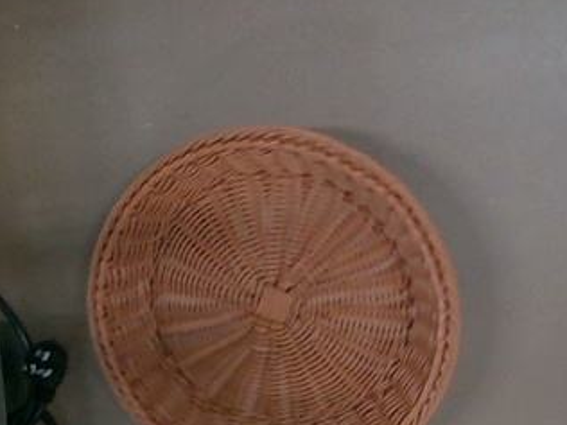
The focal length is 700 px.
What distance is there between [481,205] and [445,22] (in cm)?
14.2

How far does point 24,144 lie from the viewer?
607 millimetres

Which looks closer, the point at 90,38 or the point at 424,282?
the point at 424,282

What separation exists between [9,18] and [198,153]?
212mm

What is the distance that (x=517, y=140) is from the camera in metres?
0.526

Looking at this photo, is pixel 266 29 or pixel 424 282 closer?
pixel 424 282

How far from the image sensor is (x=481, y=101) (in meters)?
0.527

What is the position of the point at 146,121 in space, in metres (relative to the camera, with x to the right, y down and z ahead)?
(-0.112, -0.074, 0.583)

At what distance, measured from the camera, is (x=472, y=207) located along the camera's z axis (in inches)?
21.27

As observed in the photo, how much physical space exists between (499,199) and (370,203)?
0.103 m

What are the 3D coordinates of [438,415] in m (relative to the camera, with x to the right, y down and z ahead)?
(0.131, 0.171, 0.571)

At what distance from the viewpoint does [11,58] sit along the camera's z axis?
0.597m

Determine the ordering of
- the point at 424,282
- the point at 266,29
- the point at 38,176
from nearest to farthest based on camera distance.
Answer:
the point at 424,282
the point at 266,29
the point at 38,176

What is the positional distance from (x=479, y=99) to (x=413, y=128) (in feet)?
0.178

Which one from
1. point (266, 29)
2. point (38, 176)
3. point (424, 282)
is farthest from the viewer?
point (38, 176)

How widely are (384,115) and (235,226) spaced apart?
14.8cm

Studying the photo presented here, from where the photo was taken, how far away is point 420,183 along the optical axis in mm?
545

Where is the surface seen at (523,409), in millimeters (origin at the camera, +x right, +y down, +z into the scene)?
(198, 163, 557)

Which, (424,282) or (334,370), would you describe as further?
(334,370)

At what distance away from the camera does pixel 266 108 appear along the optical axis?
0.561 metres

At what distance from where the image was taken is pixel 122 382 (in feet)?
1.857

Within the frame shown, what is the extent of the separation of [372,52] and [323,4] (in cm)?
5.2

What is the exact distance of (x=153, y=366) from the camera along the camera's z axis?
58.6 centimetres
